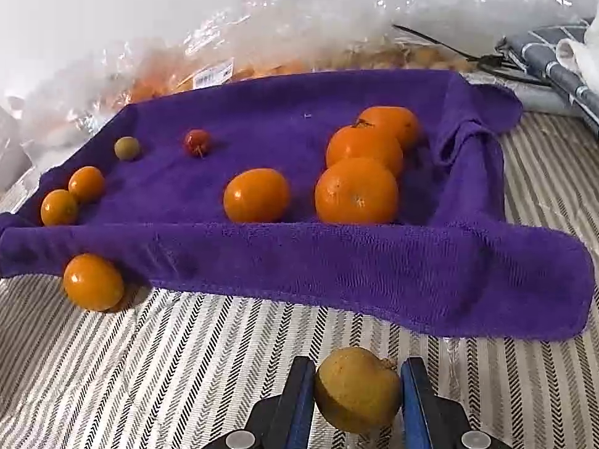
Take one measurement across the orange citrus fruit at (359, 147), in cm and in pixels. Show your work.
Physical size ≈ 4.0 cm
Endpoints: (329, 143), (403, 154)
Apparent size = √((403 − 329)² + (154 − 143)²) = 75 px
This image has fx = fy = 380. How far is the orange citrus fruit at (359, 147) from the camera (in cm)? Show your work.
Distance from the camera = focal length × physical size ÷ apparent size = 380 × 4.0 ÷ 75 = 20.3 cm
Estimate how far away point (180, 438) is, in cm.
12.7
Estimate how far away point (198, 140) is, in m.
0.262
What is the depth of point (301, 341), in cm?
15.5
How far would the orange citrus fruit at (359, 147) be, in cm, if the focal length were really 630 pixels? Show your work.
Distance from the camera = focal length × physical size ÷ apparent size = 630 × 4.0 ÷ 75 = 33.6 cm
